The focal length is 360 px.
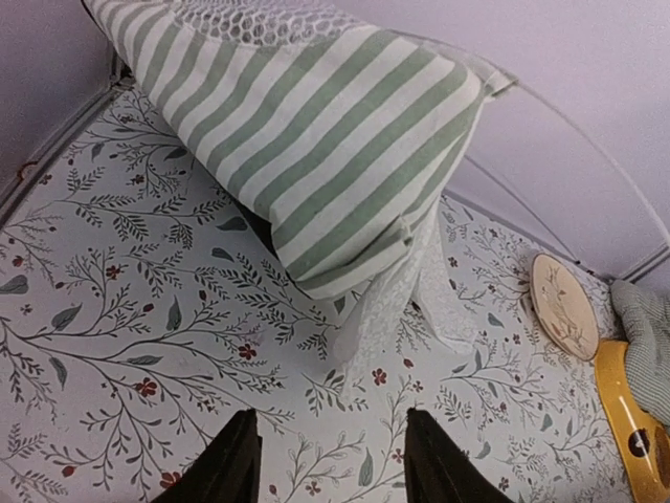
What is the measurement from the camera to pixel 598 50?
0.357 meters

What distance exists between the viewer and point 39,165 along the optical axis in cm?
30.0

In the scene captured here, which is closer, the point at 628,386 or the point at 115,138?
the point at 115,138

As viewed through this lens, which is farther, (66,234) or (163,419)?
(66,234)

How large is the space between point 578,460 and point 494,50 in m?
0.578

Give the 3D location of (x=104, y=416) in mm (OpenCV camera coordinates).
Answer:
(-169, 126, 208)

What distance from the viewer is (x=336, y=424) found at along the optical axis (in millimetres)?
282

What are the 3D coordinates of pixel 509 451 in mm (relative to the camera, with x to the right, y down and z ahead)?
(203, 233, 327)

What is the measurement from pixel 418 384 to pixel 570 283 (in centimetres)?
41.8

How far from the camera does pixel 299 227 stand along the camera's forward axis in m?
0.189

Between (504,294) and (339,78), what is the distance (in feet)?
1.433

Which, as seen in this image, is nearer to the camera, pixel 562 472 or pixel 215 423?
pixel 215 423

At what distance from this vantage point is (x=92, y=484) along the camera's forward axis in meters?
0.175

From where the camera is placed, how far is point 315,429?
272mm

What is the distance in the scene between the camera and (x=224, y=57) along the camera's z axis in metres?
0.157

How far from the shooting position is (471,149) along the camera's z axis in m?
0.525

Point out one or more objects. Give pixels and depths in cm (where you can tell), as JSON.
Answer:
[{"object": "curtain", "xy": [419, 294]}, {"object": "tent", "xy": [315, 137], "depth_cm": 16.5}, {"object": "thin white pole", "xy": [586, 137], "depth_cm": 46.5}]

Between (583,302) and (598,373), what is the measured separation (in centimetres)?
13.5
